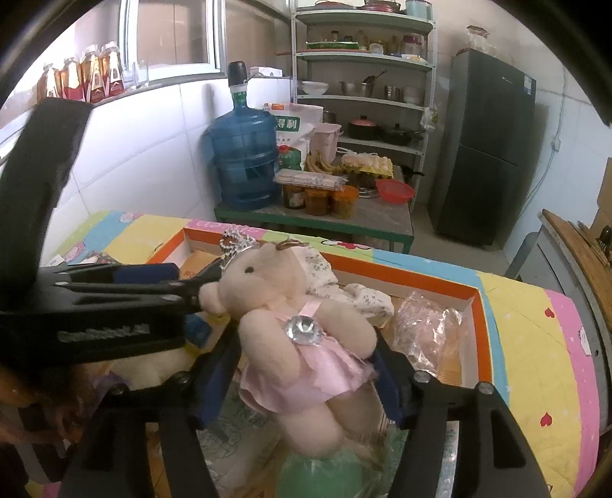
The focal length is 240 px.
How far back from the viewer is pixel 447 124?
131.8 cm

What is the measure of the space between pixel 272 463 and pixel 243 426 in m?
0.03

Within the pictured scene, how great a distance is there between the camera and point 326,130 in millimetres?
1077

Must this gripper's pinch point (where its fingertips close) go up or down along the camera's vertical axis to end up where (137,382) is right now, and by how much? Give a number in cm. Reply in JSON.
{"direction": "down", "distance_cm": 3.3}

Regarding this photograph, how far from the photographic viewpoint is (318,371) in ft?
0.28

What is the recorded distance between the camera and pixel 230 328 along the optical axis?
107 millimetres

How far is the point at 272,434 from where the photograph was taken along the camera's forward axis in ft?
0.32

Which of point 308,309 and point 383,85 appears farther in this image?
point 383,85

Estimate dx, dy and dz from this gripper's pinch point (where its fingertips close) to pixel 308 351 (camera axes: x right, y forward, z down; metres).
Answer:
(0.001, -0.040, -0.004)

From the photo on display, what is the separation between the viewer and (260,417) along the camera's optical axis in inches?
4.05

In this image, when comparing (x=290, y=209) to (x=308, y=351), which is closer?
(x=308, y=351)

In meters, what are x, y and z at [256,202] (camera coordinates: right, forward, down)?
(-0.186, 0.898, -0.259)

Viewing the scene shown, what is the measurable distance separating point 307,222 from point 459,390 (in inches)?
32.51

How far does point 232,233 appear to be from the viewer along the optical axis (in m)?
0.13

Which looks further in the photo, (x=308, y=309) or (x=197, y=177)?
(x=197, y=177)

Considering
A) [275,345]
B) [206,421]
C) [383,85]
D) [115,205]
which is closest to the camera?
[206,421]

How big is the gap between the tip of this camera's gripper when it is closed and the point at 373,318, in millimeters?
45

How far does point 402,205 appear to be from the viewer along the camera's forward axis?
912 mm

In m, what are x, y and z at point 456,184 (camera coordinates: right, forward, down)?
(1.063, 1.308, -0.579)

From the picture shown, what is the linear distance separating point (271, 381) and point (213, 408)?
0.98 inches

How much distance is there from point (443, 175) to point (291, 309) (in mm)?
1870

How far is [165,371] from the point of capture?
112 millimetres

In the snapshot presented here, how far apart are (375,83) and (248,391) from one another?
2093 millimetres

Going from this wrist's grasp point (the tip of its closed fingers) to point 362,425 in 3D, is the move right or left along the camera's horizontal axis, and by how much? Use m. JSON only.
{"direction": "right", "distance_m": 0.024}

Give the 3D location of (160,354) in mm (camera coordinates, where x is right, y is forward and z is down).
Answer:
(-88, 118, 53)

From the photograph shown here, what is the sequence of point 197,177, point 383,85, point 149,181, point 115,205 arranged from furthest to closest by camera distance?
1. point 383,85
2. point 197,177
3. point 149,181
4. point 115,205

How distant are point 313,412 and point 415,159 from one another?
194.0 cm
